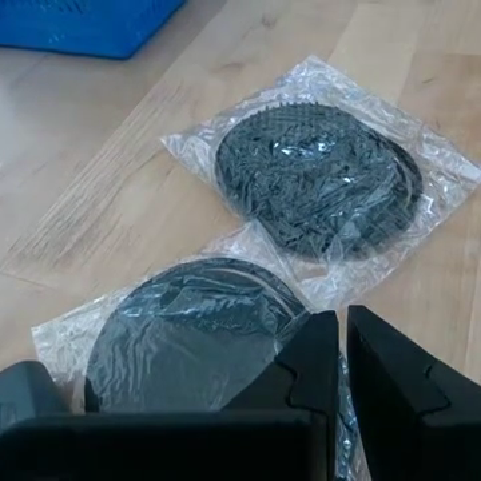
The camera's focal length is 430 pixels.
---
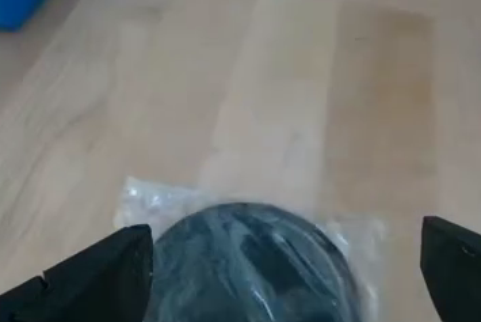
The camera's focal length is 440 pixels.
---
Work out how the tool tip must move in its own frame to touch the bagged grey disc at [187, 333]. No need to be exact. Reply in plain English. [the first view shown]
To get to the bagged grey disc at [187, 333]: 5 cm to the left, 2 cm down and 3 cm forward.
